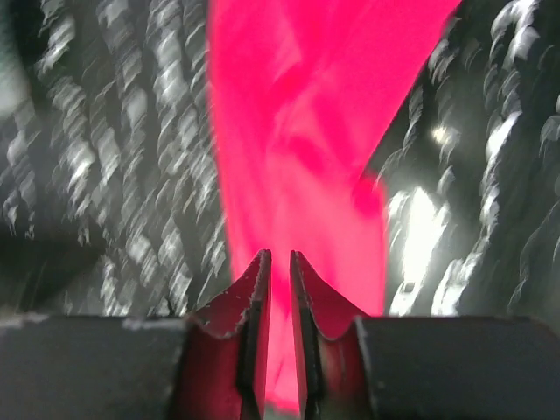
- TCP advance needed to reach the crimson cloth at pixel (311, 76): 197mm
- the crimson cloth at pixel (311, 76) lateral offset from jaws: 27mm to the right
